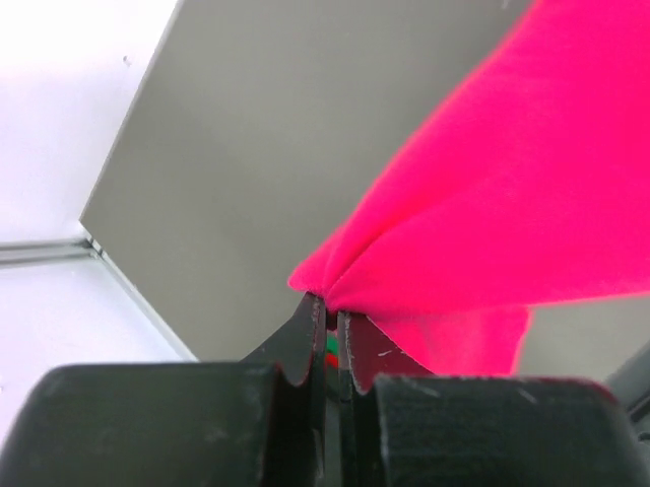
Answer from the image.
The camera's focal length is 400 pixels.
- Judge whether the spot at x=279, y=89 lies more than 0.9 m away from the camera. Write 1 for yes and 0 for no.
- 0
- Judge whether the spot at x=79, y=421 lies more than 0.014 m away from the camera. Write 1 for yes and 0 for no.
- 1
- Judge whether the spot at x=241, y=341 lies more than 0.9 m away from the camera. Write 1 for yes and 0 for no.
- 0
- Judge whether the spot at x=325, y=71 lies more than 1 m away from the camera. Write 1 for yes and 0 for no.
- 0
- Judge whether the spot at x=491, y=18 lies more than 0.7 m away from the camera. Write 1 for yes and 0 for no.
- 0
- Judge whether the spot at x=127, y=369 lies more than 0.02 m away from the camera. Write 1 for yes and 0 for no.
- 1
